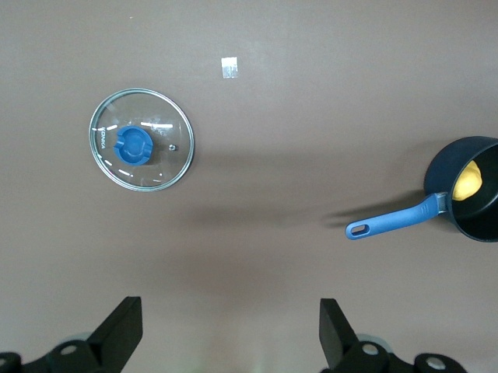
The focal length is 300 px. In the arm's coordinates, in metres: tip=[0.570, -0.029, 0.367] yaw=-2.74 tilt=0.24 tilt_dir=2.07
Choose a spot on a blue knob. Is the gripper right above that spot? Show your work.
Blue knob: pixel (134, 145)
Going straight down, the gripper lands at: (239, 157)
Offset right in the image ≈ -0.159 m
Offset up in the image ≈ 0.033 m
Image right, in the arm's axes = (cos(yaw), sin(yaw)) = (cos(-2.74), sin(-2.74)) = (-0.920, -0.391)
Image up, in the arm's axes = (-sin(yaw), cos(yaw)) = (0.391, -0.920)
Move = offset right × image right + offset up × image up = -0.159 × (-0.920, -0.391) + 0.033 × (0.391, -0.920) = (0.159, 0.032) m
Goal = tip + move = (0.570, -0.029) + (0.159, 0.032) = (0.729, 0.003) m
Distance to move = √(0.159² + 0.032²) = 0.162 m
Lined up (within 0.02 m)? 0.162 ≥ 0.02, so no
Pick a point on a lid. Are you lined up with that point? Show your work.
Lid: pixel (141, 131)
Going straight down, the gripper lands at: (239, 157)
Offset right in the image ≈ -0.143 m
Offset up in the image ≈ 0.054 m
Image right, in the arm's axes = (cos(yaw), sin(yaw)) = (cos(-2.74), sin(-2.74)) = (-0.920, -0.391)
Image up, in the arm's axes = (-sin(yaw), cos(yaw)) = (0.391, -0.920)
Move = offset right × image right + offset up × image up = -0.143 × (-0.920, -0.391) + 0.054 × (0.391, -0.920) = (0.153, 0.006) m
Goal = tip + move = (0.570, -0.029) + (0.153, 0.006) = (0.723, -0.023) m
Distance to move = √(0.153² + 0.006²) = 0.153 m
Lined up (within 0.02 m)? 0.153 ≥ 0.02, so no
